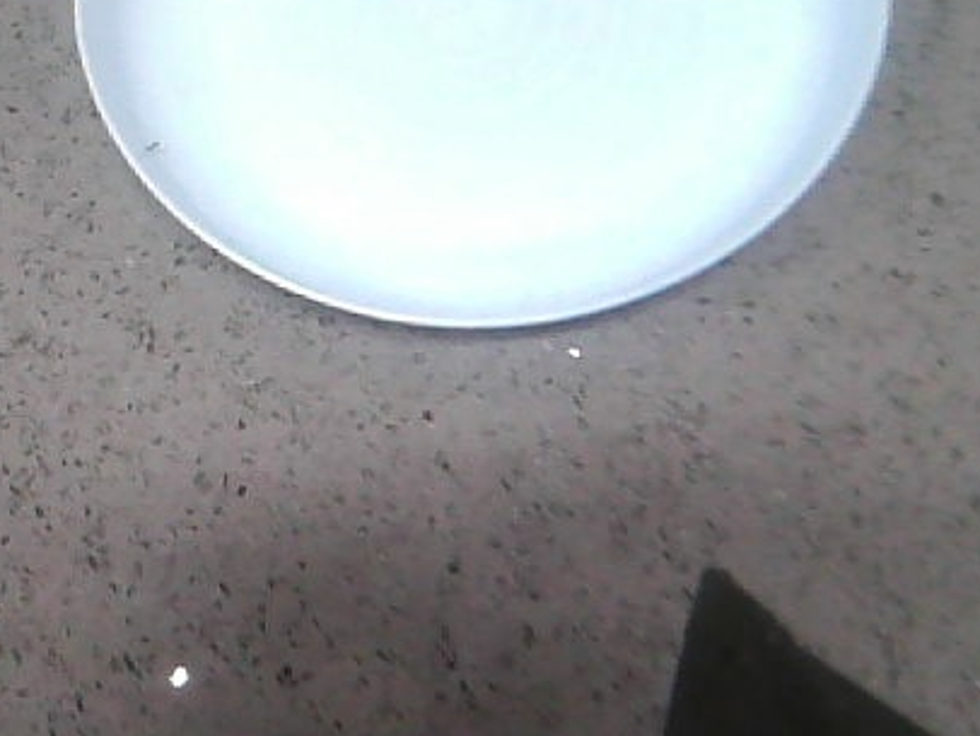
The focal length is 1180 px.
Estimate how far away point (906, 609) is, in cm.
23.7
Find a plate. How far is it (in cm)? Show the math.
Location: (445, 107)
Endpoints: (100, 108), (860, 108)
Span in pixels = 860 − 100 = 760 px
True span ≈ 16.8 cm
Distance = focal length × true span / span in pixels = 1180 × 16.8 / 760 = 26.1 cm
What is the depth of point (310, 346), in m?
0.270
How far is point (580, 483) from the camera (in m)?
0.252
